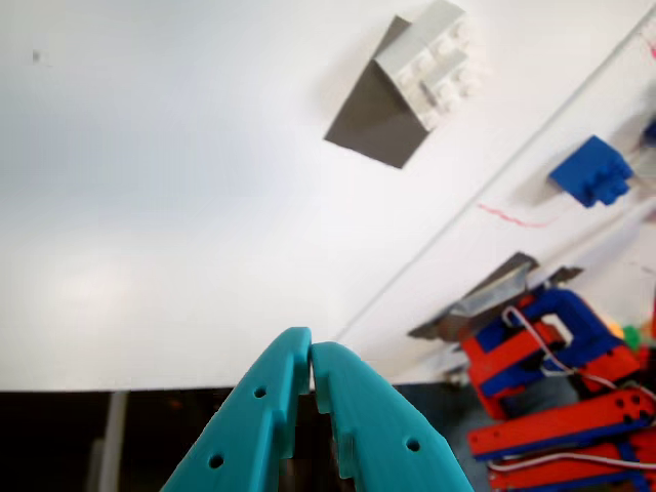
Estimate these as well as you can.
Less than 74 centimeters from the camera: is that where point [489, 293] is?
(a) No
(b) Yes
b
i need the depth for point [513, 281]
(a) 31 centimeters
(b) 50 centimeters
a
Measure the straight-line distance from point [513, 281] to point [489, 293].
2 centimeters
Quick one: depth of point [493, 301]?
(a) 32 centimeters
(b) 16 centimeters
a
